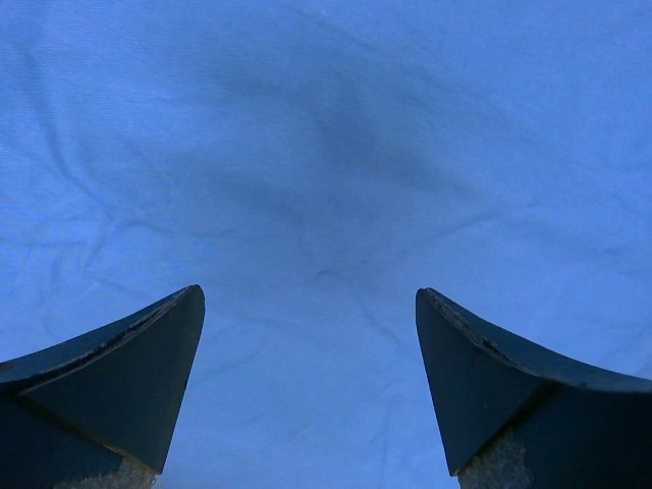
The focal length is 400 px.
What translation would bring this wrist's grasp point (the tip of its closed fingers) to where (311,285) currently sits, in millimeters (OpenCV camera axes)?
(-3, 6, 107)

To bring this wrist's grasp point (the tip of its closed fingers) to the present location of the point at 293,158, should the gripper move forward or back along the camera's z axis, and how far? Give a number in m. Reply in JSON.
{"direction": "forward", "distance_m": 0.073}

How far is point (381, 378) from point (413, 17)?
231 millimetres

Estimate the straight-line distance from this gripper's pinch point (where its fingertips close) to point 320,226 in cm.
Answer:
9.6

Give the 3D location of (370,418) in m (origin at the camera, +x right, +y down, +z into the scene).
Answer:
(0.036, 0.131, 0.309)

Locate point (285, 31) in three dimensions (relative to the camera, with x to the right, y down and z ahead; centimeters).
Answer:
(-1.9, -10.7, 19.5)

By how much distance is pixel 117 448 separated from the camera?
3.47 inches

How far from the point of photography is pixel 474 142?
0.23 metres

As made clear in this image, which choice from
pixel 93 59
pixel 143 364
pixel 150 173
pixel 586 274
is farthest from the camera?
pixel 586 274

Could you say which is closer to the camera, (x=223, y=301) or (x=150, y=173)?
(x=150, y=173)

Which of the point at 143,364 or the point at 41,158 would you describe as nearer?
the point at 143,364

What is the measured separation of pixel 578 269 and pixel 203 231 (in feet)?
0.81

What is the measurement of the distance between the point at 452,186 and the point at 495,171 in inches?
1.03

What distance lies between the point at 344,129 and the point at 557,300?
0.629 ft

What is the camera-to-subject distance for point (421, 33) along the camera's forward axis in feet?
0.66

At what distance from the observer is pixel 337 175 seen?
22.8cm

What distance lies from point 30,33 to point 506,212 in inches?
10.60

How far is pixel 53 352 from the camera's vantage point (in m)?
0.09

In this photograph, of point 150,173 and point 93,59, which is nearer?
point 93,59

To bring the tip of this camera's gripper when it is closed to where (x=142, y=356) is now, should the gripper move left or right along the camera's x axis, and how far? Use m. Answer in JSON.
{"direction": "left", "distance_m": 0.040}

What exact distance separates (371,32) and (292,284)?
149mm

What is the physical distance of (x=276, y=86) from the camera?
20.5cm

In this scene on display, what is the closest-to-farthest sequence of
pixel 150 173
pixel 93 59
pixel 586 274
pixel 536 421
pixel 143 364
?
pixel 536 421 → pixel 143 364 → pixel 93 59 → pixel 150 173 → pixel 586 274

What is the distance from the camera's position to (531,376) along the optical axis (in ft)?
0.22

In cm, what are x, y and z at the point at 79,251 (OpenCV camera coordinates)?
(-14.4, 0.1, 23.4)

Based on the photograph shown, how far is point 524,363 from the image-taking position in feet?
0.26

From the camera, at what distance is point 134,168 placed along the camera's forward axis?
21.7 centimetres
